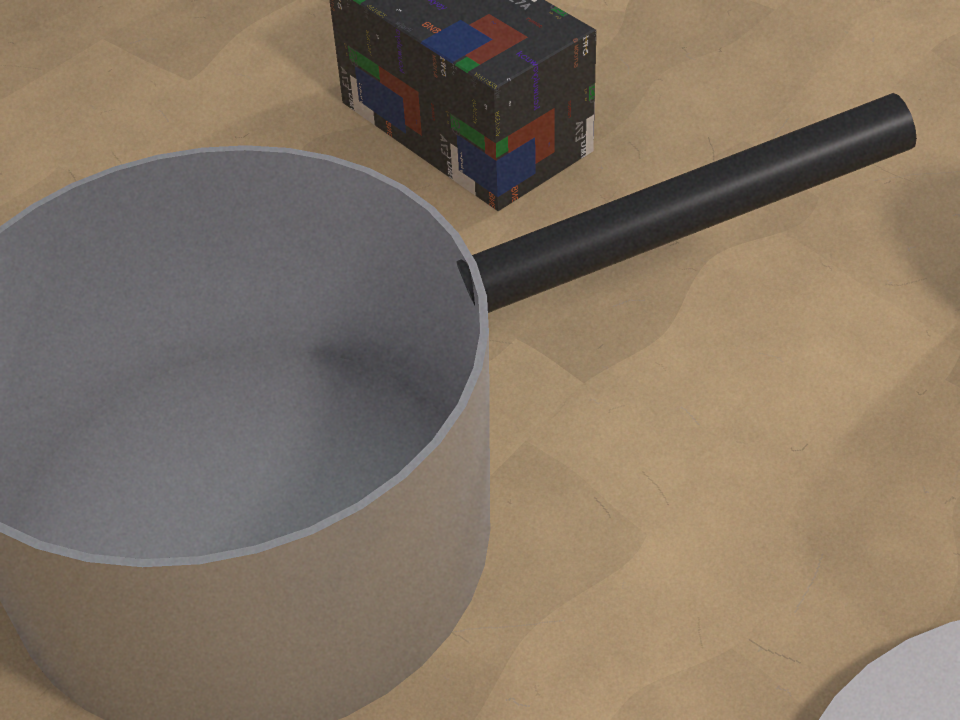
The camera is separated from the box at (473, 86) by 0.680 m.
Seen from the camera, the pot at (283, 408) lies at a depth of 0.636 m.
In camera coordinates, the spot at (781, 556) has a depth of 0.580 m.
